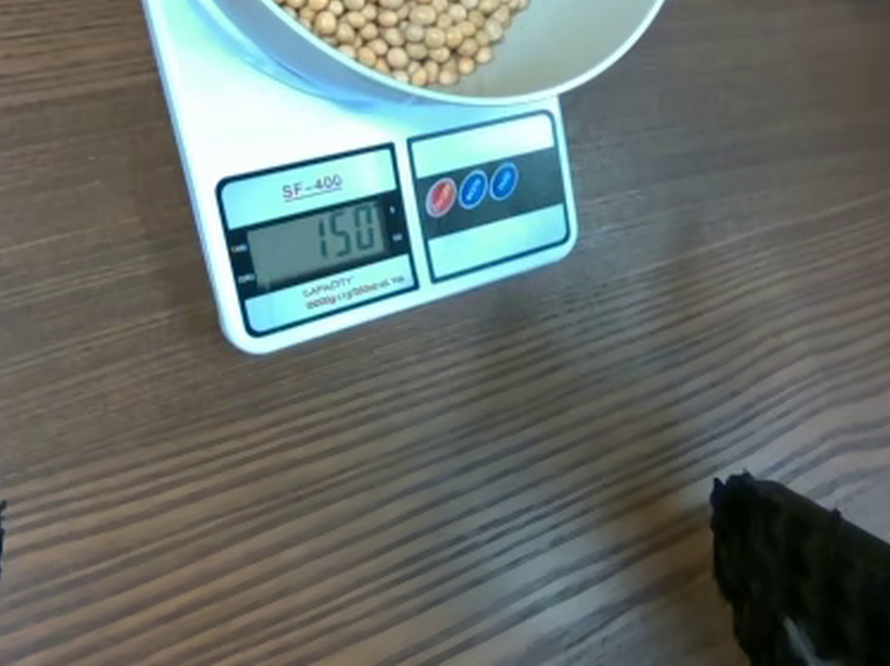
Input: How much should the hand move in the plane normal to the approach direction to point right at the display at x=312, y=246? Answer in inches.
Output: 0.9 left, then 1.9 down
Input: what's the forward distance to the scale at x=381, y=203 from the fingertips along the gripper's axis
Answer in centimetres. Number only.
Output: 18.7
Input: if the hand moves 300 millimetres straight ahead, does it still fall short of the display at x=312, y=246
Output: No.
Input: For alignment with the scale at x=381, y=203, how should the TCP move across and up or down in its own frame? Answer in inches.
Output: 0.1 right, then 1.5 down
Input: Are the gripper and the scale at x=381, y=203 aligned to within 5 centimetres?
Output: Yes.
